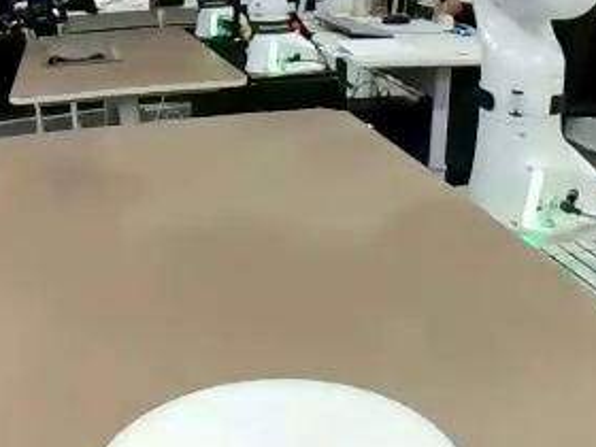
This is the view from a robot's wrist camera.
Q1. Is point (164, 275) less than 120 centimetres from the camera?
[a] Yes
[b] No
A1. [a]

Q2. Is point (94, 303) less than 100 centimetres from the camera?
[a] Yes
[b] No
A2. [a]

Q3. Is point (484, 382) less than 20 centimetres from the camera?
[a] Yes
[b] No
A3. [b]

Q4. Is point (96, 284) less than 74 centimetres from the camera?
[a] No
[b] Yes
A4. [b]

